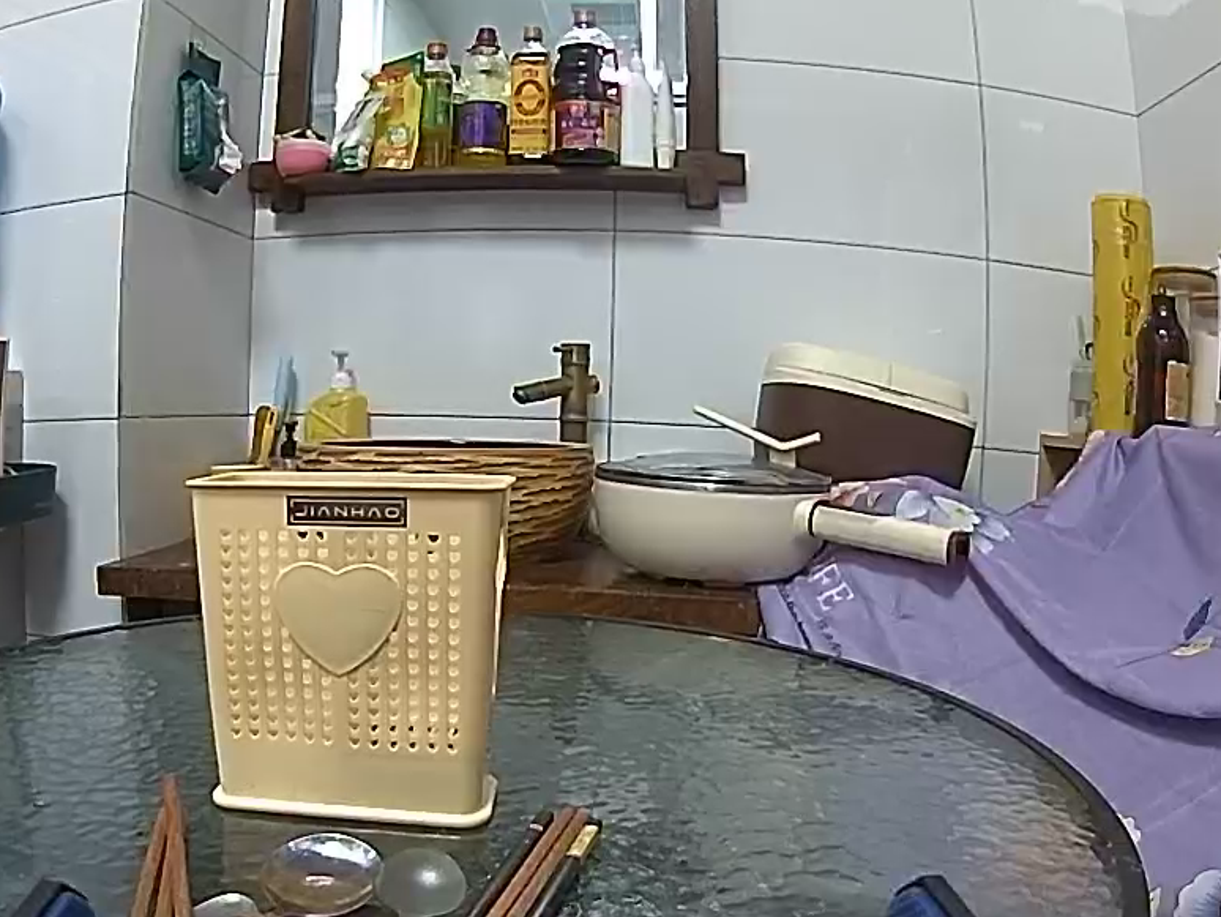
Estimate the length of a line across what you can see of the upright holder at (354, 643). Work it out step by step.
Actual size ≈ 13.4 cm
Edge pixels: (205, 643), (497, 652)
Size in pixels = √((497 - 205)² + (652 - 643)²) = 292 px
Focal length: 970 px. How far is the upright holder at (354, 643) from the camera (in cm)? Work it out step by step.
Depth = focal length · actual size / size in pixels = 970 · 13.4 / 292 = 44.5 cm
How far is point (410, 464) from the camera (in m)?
1.10
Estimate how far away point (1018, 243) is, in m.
1.29
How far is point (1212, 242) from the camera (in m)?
1.02
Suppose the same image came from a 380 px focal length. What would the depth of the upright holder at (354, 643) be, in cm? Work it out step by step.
Depth = focal length · actual size / size in pixels = 380 · 13.4 / 292 = 17.4 cm
